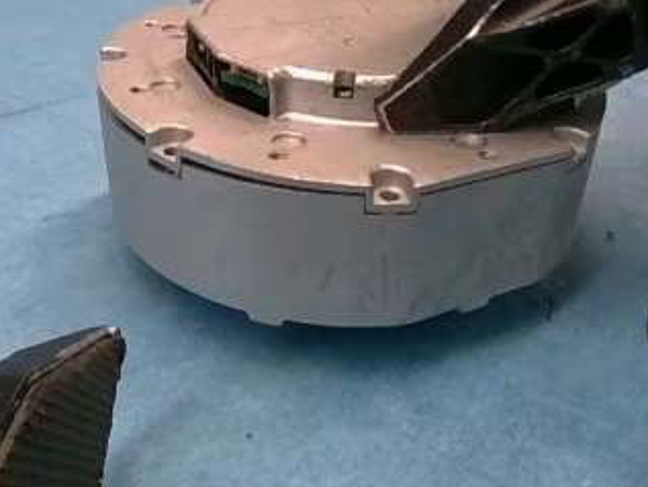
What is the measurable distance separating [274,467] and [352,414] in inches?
0.62

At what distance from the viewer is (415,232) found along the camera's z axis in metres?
0.113

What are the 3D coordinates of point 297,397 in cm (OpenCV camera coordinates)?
(-0.4, 2.4, 12.5)

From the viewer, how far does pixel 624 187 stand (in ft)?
0.623

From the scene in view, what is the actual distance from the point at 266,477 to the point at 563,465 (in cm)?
4.3

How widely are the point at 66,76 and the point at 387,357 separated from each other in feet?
0.472

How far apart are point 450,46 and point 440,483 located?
0.202 feet

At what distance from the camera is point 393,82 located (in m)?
0.120

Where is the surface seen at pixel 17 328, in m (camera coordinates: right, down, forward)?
(-0.052, 0.014, 0.135)

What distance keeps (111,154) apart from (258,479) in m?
0.057

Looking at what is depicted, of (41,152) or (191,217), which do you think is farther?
(41,152)

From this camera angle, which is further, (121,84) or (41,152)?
(41,152)

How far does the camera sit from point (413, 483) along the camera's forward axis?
4.42 inches

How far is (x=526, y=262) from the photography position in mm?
127

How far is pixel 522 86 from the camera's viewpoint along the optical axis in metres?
0.119

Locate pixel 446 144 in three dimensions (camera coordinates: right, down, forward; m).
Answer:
(0.018, -0.014, 0.118)

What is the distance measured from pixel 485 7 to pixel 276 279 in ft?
0.160

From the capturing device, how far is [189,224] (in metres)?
0.120

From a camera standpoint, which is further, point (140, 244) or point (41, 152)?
point (41, 152)

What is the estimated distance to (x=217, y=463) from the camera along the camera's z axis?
11.3cm

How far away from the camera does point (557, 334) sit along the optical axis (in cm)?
14.1
